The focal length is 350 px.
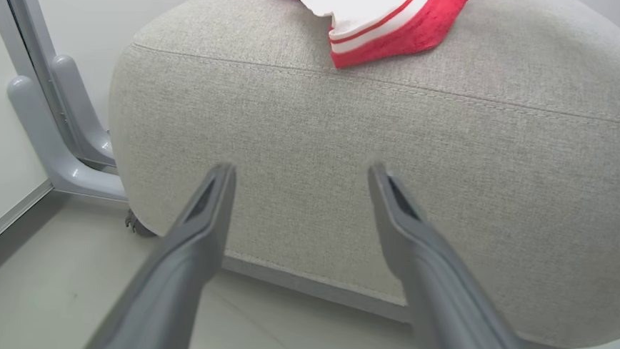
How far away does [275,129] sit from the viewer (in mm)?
285

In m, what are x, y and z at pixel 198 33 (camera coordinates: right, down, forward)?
(-0.103, -0.129, 0.313)

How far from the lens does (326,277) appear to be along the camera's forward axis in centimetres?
36.7

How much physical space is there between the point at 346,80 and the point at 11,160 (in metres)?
0.497

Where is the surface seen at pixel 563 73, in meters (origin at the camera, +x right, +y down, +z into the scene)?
(0.187, -0.074, 0.248)

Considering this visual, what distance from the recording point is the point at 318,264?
35.8 centimetres

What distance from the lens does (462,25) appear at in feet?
0.953

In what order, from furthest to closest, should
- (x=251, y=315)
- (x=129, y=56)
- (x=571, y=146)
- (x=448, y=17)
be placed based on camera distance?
(x=251, y=315) → (x=129, y=56) → (x=448, y=17) → (x=571, y=146)

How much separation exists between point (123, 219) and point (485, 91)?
575 mm

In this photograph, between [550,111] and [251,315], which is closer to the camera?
[550,111]

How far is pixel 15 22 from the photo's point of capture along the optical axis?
0.445 meters

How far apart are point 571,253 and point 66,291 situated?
0.591m

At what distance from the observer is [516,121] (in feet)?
0.788

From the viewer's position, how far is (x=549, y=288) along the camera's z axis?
0.285m

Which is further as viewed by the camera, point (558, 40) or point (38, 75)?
point (38, 75)

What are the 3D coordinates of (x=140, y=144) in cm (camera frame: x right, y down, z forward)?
(-16.8, -3.0, 34.4)

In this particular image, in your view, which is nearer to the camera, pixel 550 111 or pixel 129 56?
pixel 550 111

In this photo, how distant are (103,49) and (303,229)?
520mm

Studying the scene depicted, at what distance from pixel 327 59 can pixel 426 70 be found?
0.077 meters

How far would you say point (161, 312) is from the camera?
0.068 metres

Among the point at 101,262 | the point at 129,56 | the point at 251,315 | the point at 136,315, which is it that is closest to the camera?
the point at 136,315

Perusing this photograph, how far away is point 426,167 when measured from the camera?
0.261 m

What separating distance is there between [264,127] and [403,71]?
11.8cm
